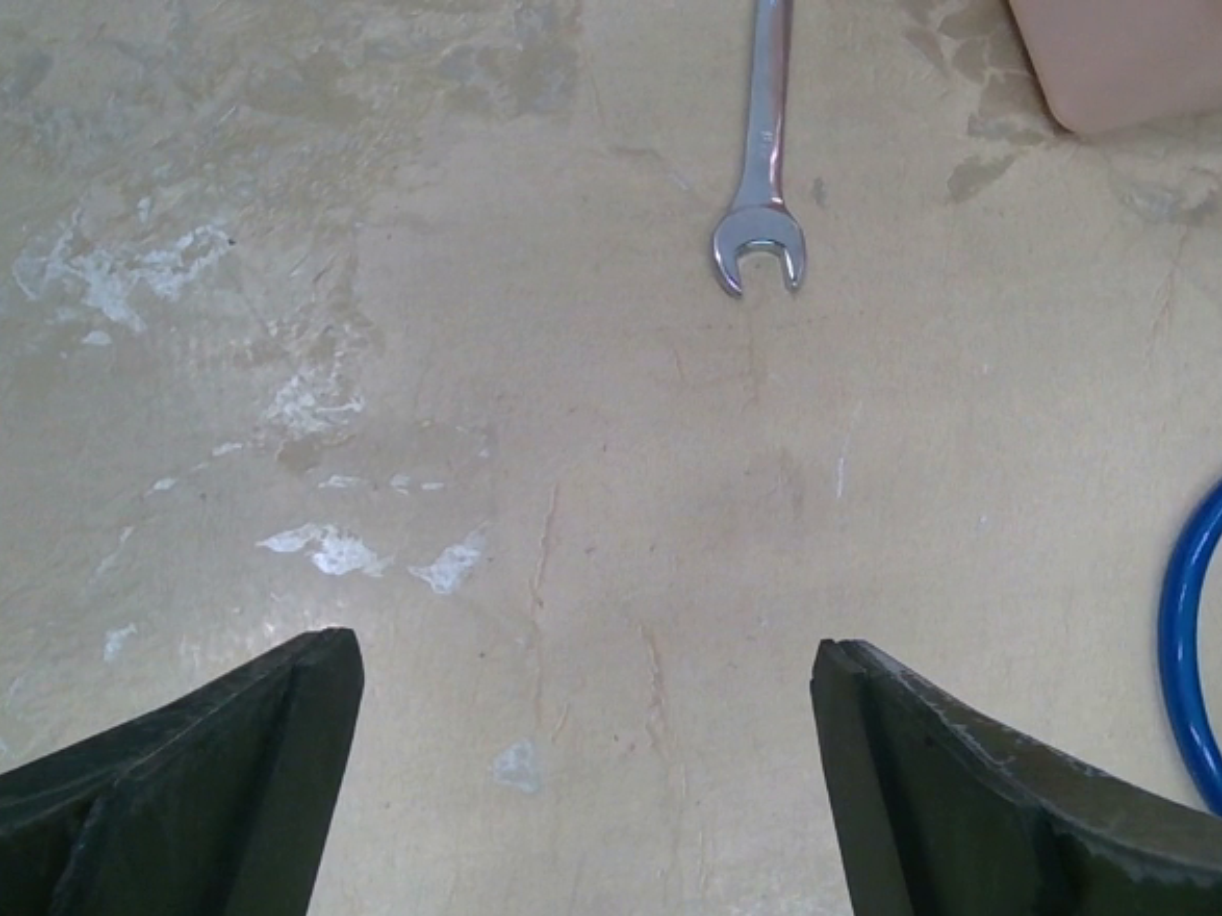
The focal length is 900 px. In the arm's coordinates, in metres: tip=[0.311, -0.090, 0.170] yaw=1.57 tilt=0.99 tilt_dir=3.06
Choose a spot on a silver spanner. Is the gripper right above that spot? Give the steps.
Silver spanner: pixel (756, 227)
Spot straight below the gripper: (544, 646)
Gap right in the picture ≈ 0.073 m
Gap up in the picture ≈ 0.150 m
Picture right, in the arm's axes = (cos(yaw), sin(yaw)) = (cos(1.57), sin(1.57)) = (0.001, 1.000)
Picture up, in the arm's axes = (-sin(yaw), cos(yaw)) = (-1.000, 0.001)
Move = gap right * picture right + gap up * picture up = 0.073 * (0.001, 1.000) + 0.150 * (-1.000, 0.001) = (-0.150, 0.073) m
Target = tip + move = (0.311, -0.090) + (-0.150, 0.073) = (0.161, -0.017) m
Distance to move = sqrt((-0.150)^2 + 0.073^2) = 0.167 m
Lined up (within 0.02 m)? 0.167 >= 0.02, so no
